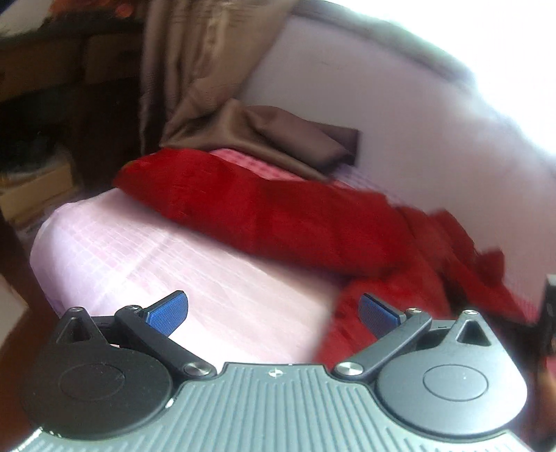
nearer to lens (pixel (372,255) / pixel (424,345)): Pixel (424,345)
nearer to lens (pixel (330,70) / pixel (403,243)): Pixel (403,243)
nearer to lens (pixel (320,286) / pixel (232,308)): Pixel (232,308)
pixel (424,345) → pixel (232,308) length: 18 cm
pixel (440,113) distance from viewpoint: 46 cm
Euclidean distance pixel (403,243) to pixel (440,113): 37 cm
